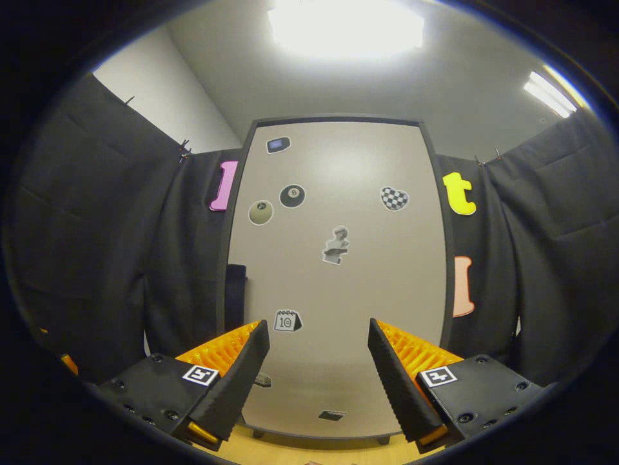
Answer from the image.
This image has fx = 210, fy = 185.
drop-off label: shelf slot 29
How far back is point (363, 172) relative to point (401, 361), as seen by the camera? 0.247 metres.
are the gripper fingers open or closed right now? Open, with a gap between
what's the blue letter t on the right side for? The letter t on the right is yellow, not blue, and nothing shows what it's for.
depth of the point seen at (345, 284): 0.283 metres.
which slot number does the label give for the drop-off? The label gives shelf slot 29.
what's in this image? A fisheye view past two gripper fingers of a pale board with assorted stickers on it, flanked by dark curtains with colourful letter shapes.
